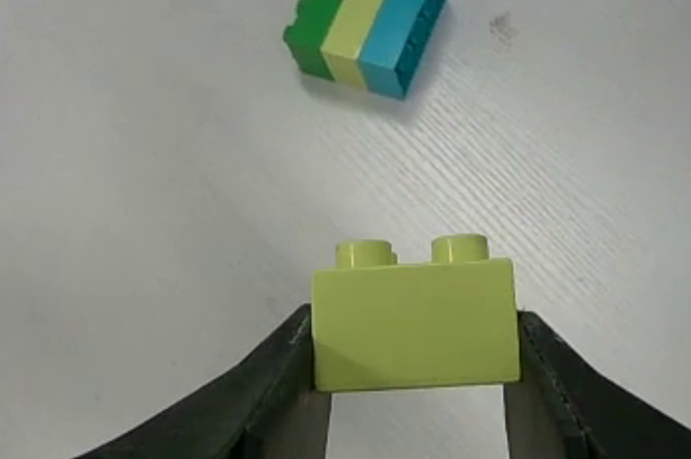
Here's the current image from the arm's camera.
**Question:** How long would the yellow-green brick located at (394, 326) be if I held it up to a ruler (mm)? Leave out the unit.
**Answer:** 32

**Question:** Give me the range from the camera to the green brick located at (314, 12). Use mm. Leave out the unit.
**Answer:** 378

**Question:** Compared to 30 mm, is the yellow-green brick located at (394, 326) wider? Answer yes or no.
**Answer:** No.

